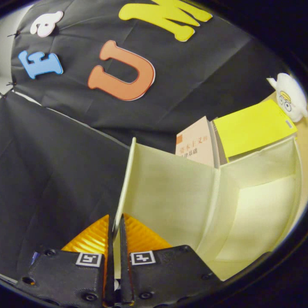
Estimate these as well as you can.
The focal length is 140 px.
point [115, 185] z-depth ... 28.4 in
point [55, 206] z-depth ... 20.8 in
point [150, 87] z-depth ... 21.3 in
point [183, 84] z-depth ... 19.8 in
